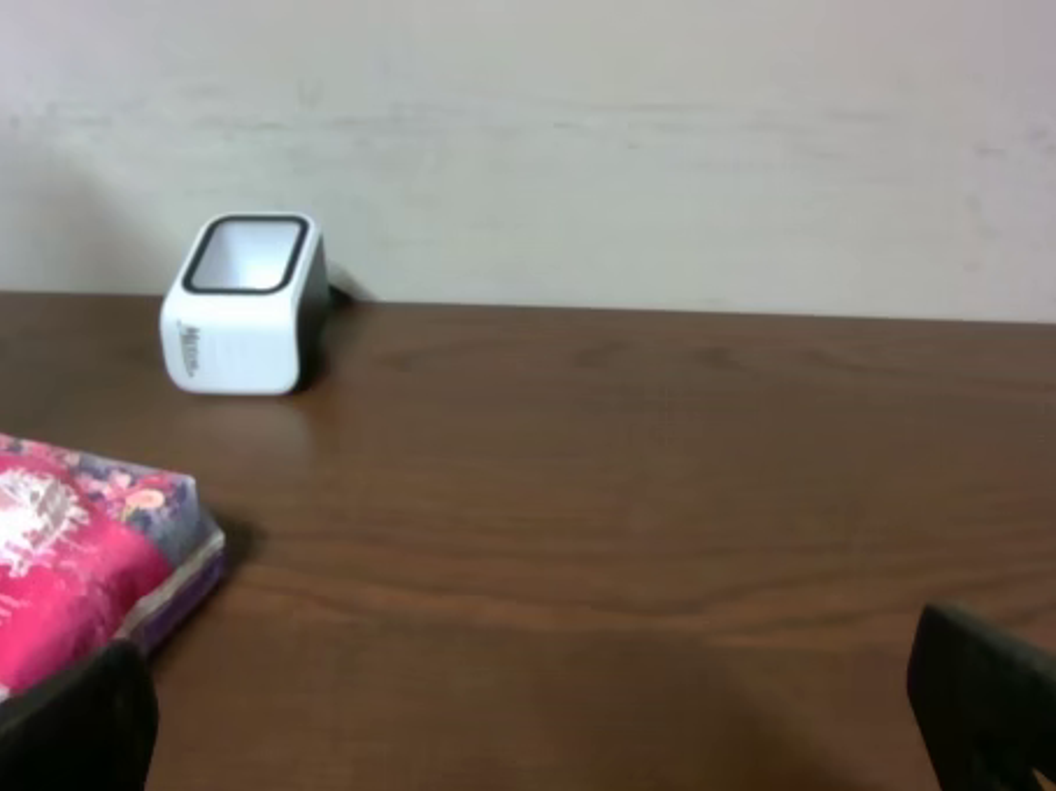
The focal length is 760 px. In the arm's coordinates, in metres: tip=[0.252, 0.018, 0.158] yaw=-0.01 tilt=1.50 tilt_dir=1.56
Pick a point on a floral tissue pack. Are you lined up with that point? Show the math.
Floral tissue pack: pixel (38, 554)
Where the gripper would land if lowered vertically: below the image
Offset right in the image ≈ -0.174 m
Offset up in the image ≈ 0.149 m
Image right, in the arm's axes = (cos(yaw), sin(yaw)) = (cos(-0.01), sin(-0.01)) = (1.000, -0.010)
Image up, in the arm's axes = (-sin(yaw), cos(yaw)) = (0.010, 1.000)
Move = offset right * image right + offset up * image up = -0.174 * (1.000, -0.010) + 0.149 * (0.010, 1.000) = (-0.173, 0.151) m
Target = tip + move = (0.252, 0.018) + (-0.173, 0.151) = (0.079, 0.169) m
Length of the move = sqrt((-0.173)^2 + 0.151^2) = 0.230 m
Lined up (within 0.02 m)? 0.230 >= 0.02, so no
